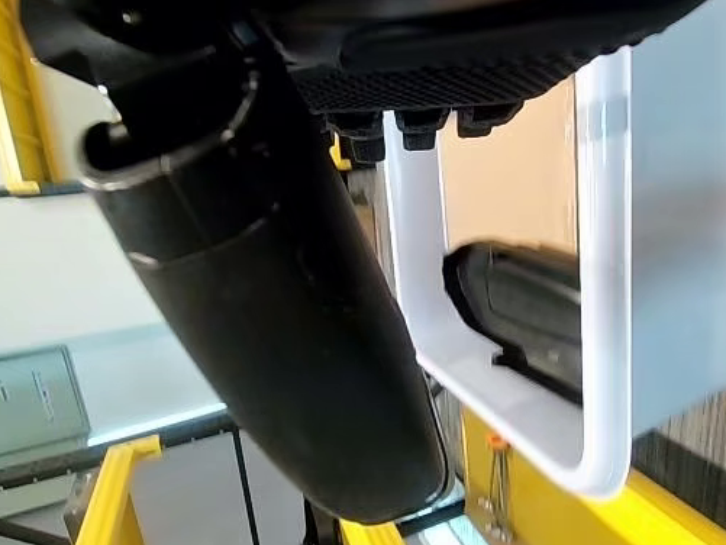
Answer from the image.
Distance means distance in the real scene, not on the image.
Q: how far the spot at pixel (103,45) from the spot at pixel (547,55)
Roughly is fine. Tell me briefly.
A: It comes to 2 in.
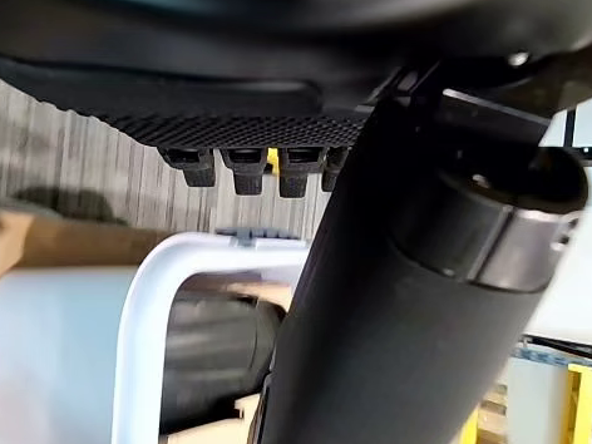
Q: how far the spot at pixel (132,59) from the spot at pixel (365,290)
Roughly is fine. Tell me briefly.
A: It comes to 2 in.
